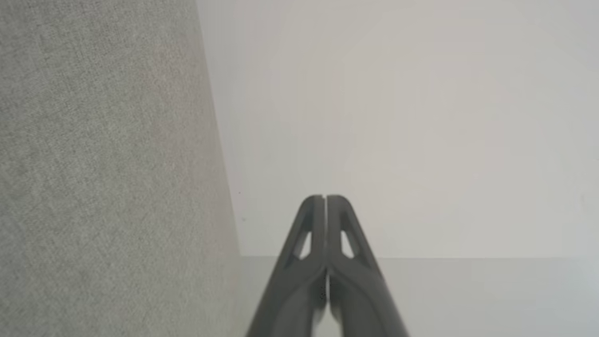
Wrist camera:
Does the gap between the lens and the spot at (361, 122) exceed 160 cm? no
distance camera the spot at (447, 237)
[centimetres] 72.3
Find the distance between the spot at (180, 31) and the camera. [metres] 0.346
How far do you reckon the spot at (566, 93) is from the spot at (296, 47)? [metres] 0.412
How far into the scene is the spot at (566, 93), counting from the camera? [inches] 21.3
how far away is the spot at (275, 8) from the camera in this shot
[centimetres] 57.6
